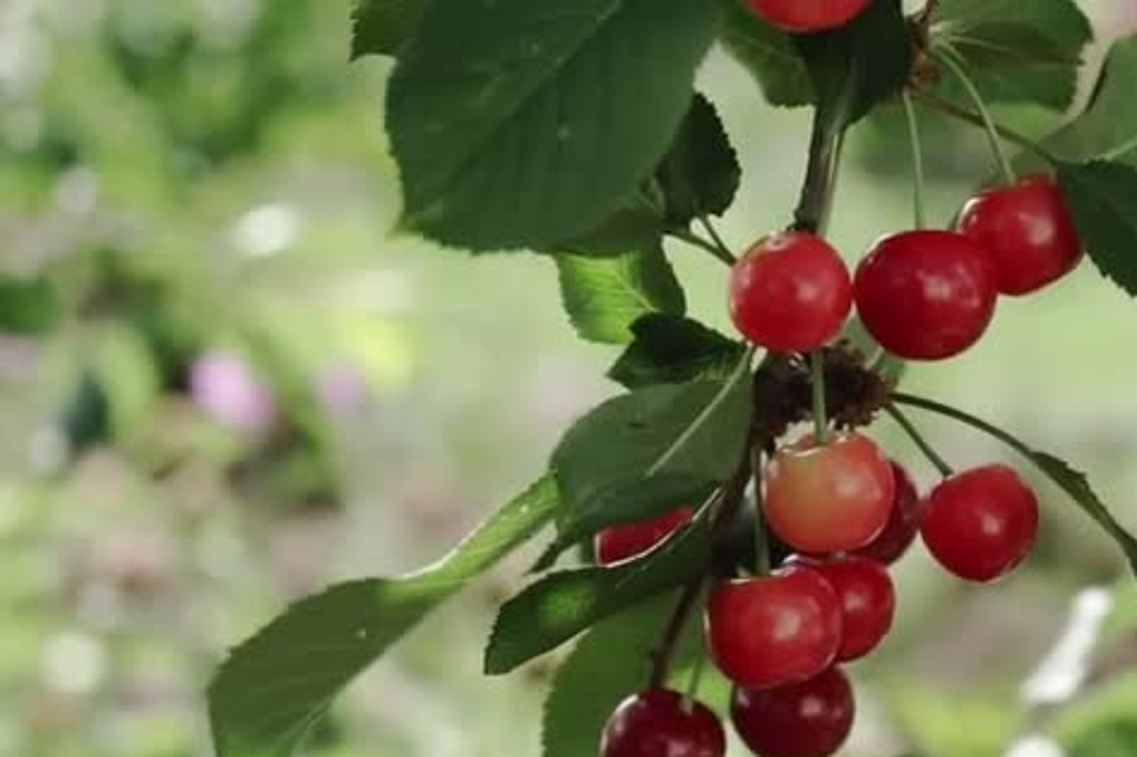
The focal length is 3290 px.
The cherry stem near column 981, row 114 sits 47 cm from the camera.
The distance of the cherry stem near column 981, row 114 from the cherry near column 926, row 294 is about 4 cm.
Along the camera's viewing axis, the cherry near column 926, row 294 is 45 cm out.
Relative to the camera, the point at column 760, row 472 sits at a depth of 46 cm.
